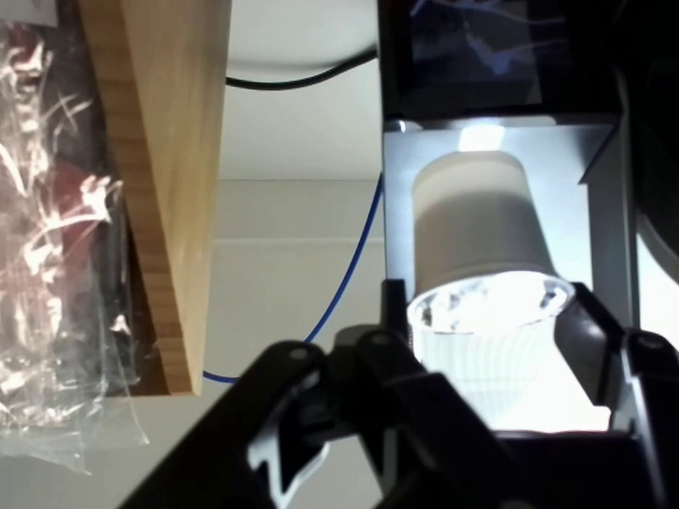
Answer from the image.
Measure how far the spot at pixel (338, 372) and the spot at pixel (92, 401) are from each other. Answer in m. Just about 0.085 m.
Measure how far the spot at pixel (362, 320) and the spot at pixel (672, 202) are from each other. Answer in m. Just about 0.658 m.
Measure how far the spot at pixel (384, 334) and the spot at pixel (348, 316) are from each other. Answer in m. Just about 0.676 m.
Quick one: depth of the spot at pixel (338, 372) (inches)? Around 4.7 in.
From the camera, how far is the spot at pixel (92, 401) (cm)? The spot at pixel (92, 401) sits about 16.2 cm away.
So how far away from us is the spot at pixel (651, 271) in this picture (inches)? It's 6.8 in away.
